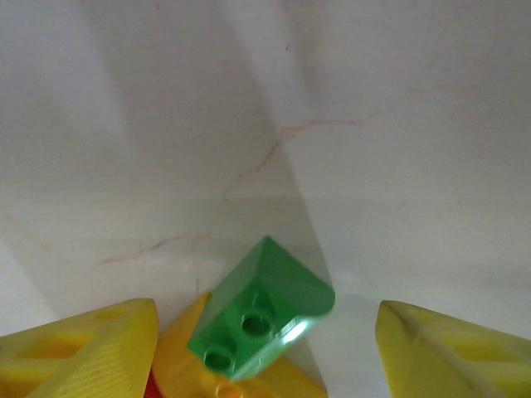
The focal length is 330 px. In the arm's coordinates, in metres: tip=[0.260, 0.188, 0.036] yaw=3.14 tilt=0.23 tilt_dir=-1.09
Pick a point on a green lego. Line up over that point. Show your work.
Green lego: at (270, 300)
Spot straight below the gripper: (268, 315)
Error right in the picture ≈ 0.001 m
Error up in the picture ≈ 0.009 m
Picture right, in the arm's axes = (cos(yaw), sin(yaw)) = (cos(3.14), sin(3.14)) = (-1.000, 0.002)
Picture up, in the arm's axes = (-sin(yaw), cos(yaw)) = (-0.002, -1.000)
Move = error right · picture right + error up · picture up = 0.001 · (-1.000, 0.002) + 0.009 · (-0.002, -1.000) = (-0.001, -0.009) m
New position = tip + move = (0.260, 0.188) + (-0.001, -0.009) = (0.259, 0.179) m
Distance to move = √((-0.001)² + (-0.009)²) = 0.009 m
Lined up before the move (within 0.02 m)? 0.009 < 0.02, so yes
